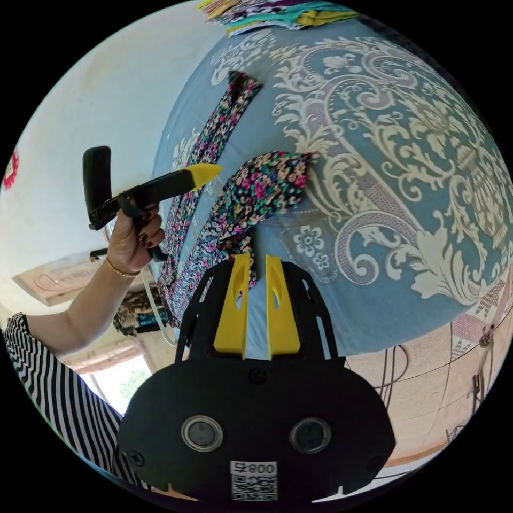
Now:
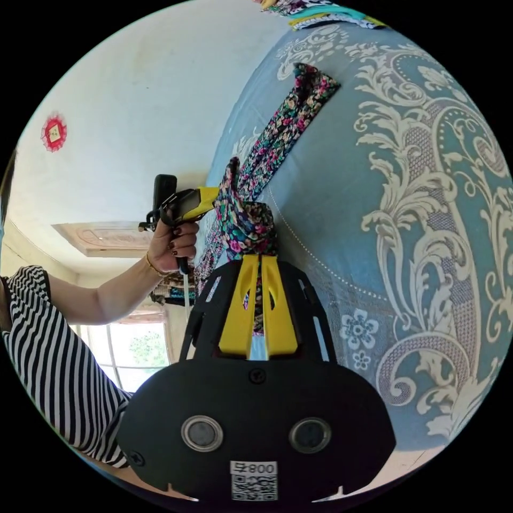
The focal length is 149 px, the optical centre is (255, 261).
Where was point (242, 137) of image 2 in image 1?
[182, 139]
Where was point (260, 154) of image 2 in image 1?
[202, 148]
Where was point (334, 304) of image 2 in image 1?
[285, 232]
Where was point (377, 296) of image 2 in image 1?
[311, 211]
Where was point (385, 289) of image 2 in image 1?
[313, 204]
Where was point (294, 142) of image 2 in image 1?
[230, 133]
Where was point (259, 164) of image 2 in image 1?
[202, 157]
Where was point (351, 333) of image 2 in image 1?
[305, 245]
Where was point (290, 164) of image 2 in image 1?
[229, 150]
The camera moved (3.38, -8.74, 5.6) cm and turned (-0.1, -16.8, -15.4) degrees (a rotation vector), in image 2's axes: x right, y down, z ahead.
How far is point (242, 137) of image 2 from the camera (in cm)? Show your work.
Match in image 1: (182, 139)
Lens distortion: too large to triangulate
Depth by eye ≈ 49.2 cm
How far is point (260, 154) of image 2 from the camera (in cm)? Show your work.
Match in image 1: (202, 148)
Lens distortion: too large to triangulate
Depth by eye ≈ 34.1 cm
